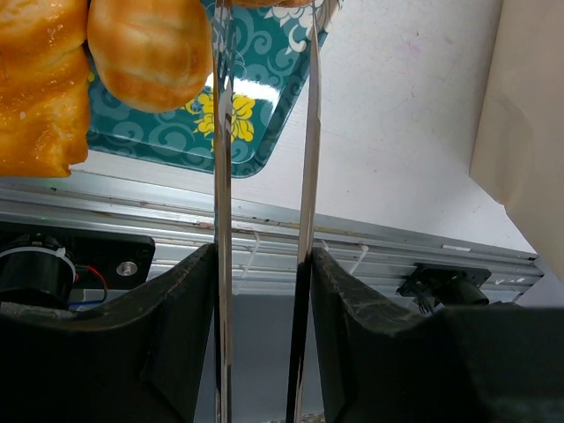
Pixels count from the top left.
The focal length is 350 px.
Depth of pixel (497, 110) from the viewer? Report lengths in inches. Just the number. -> 13.7
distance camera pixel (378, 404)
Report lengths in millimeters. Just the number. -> 61
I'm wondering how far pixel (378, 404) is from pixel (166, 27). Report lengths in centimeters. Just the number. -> 20.6
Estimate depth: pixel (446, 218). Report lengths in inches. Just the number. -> 19.4
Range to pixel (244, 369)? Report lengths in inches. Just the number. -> 22.9
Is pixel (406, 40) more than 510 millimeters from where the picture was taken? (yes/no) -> no
